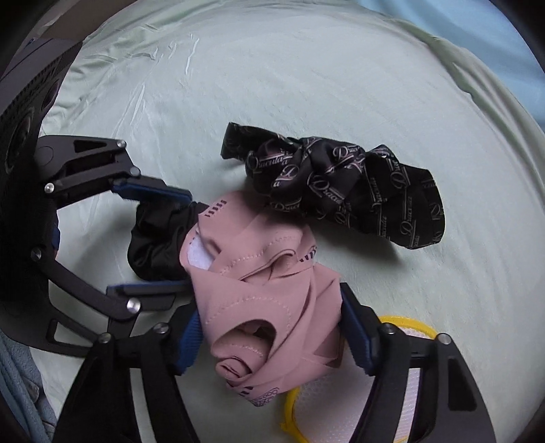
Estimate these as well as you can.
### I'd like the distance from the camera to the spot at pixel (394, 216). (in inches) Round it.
approximately 4 in

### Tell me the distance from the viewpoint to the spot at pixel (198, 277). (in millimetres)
approximately 96 mm

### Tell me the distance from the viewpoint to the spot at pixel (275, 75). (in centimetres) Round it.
approximately 17 cm

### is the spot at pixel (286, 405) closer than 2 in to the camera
nope

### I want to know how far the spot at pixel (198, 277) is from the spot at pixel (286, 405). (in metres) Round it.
approximately 0.10 m

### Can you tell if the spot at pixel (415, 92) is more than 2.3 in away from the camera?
yep

